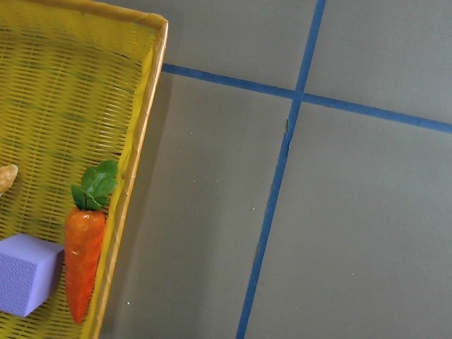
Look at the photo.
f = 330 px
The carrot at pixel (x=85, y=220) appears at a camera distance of thirty-six centimetres.
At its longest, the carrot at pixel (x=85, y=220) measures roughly sixteen centimetres.
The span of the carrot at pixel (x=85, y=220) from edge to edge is four centimetres.
